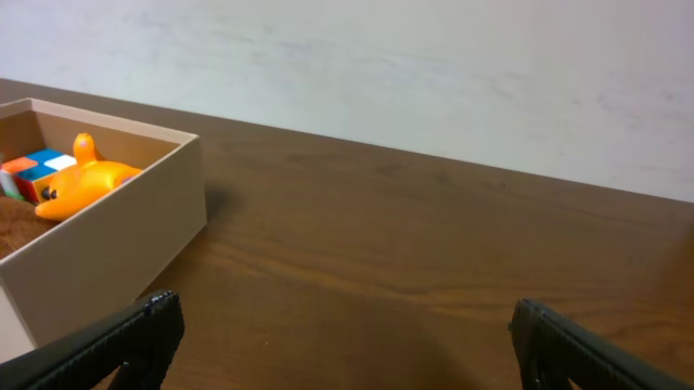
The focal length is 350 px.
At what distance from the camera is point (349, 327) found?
0.950 feet

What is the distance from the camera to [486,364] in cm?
27.5

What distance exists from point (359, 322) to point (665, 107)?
0.573 meters

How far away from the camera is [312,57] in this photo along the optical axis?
1.837 ft

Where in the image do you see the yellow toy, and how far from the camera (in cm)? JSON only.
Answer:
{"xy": [88, 185], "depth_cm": 26.5}

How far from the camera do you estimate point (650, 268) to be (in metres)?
0.414

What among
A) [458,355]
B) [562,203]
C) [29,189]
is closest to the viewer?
[458,355]

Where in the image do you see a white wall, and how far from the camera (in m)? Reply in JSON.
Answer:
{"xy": [435, 65], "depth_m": 0.541}

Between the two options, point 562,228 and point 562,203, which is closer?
point 562,228

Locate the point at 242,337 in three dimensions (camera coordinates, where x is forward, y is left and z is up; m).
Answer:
(0.268, 0.078, -0.110)

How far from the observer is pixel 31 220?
0.223 metres

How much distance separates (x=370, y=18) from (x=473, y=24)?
149 mm

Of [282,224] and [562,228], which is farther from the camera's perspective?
[562,228]

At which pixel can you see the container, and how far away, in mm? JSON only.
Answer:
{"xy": [119, 249], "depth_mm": 258}

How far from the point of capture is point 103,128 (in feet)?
1.107

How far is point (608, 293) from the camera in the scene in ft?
1.202

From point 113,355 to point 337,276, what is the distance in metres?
0.274

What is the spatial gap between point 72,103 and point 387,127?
54.0 centimetres

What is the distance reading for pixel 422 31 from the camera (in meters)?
0.519

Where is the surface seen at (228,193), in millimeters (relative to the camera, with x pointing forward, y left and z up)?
(432, 142, 0)
